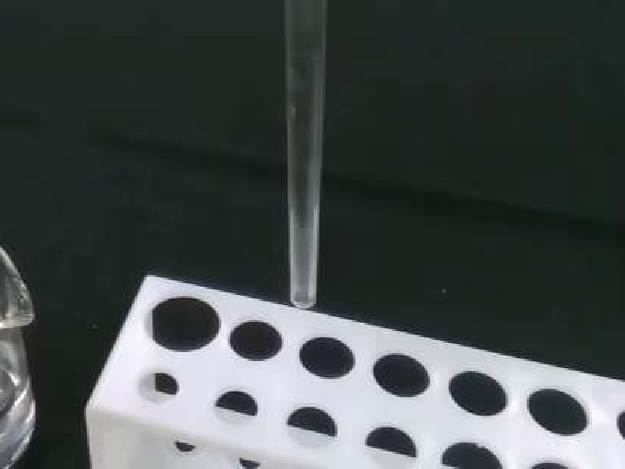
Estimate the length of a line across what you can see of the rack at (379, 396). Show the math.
True span ≈ 19.3 cm
Edges: (101, 372), (582, 372)
Span in the image = 582 - 101 = 481 px
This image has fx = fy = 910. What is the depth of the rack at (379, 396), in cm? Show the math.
Depth = focal length * true span / span in the image = 910 * 19.3 / 481 = 36.5 cm
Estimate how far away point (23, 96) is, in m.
0.656
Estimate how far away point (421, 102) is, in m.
0.648
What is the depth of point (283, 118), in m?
0.634
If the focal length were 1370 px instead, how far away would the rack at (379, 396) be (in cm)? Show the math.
Depth = focal length * true span / span in the image = 1370 * 19.3 / 481 = 55.0 cm
